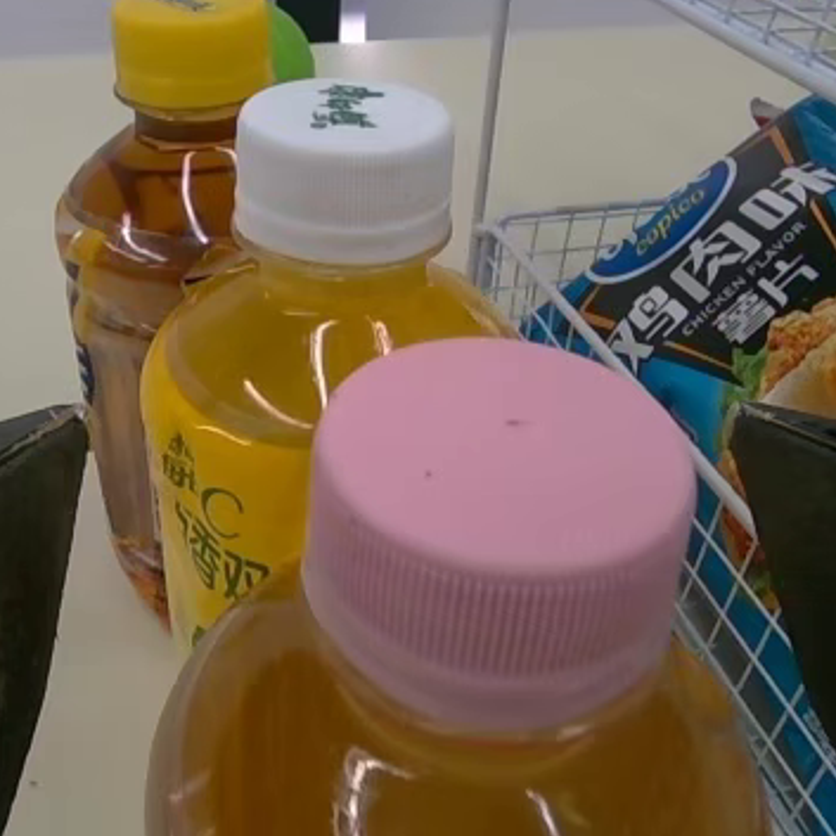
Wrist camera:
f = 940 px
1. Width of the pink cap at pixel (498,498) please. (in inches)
Side to side, the width of the pink cap at pixel (498,498) is about 1.1 in.
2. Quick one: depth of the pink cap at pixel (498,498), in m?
The pink cap at pixel (498,498) is at a depth of 0.067 m.
